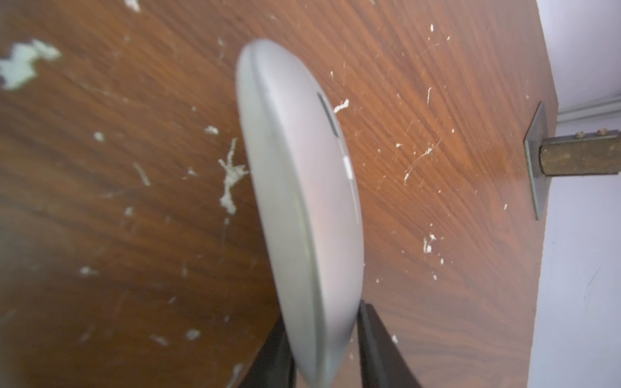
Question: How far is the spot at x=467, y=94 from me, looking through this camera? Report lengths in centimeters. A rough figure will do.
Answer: Approximately 21 centimeters.

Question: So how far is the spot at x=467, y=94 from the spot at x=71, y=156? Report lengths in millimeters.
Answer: It comes to 270 millimeters.

